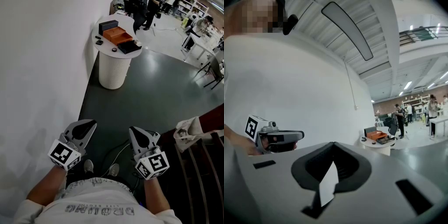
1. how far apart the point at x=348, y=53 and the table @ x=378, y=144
That's roughly 1.858 m.
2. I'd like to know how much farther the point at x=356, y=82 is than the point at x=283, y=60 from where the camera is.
I'd say 1.274 m.
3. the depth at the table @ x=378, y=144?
Maybe 0.736 m.
